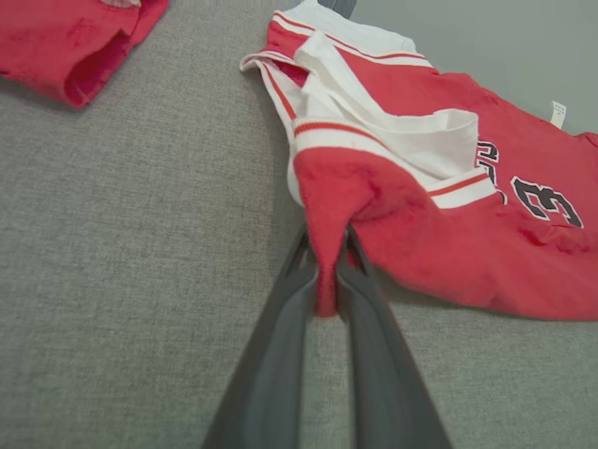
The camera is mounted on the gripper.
Measured from the camera, the farther of the surface at column 49, row 243 and the surface at column 434, row 283 is the surface at column 434, row 283.
Measured from the camera, the farther of the surface at column 65, row 416 and the surface at column 219, row 180 is the surface at column 219, row 180.
Measured from the camera, the farther of the surface at column 491, row 57 and the surface at column 81, row 357 is the surface at column 491, row 57.
In this image, the depth of the surface at column 193, row 141 is roughly 6.1 inches.
The actual distance between the surface at column 434, row 283 and the surface at column 219, row 180 is close to 4.5 inches.
The estimated distance from the surface at column 193, row 141 to the surface at column 81, row 357 is 4.0 inches.
